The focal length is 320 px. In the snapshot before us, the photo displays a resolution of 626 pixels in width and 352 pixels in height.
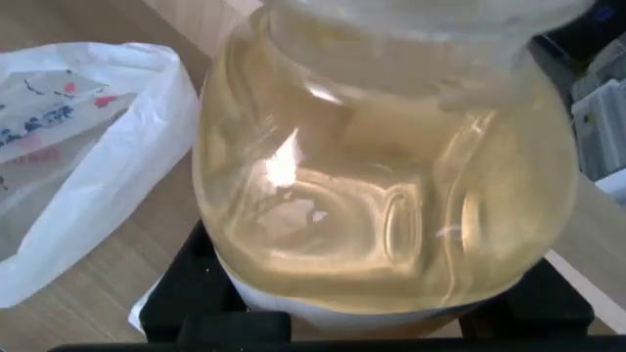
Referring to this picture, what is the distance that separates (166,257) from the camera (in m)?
0.383

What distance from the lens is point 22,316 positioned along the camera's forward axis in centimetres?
30.4

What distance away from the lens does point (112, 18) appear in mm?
518
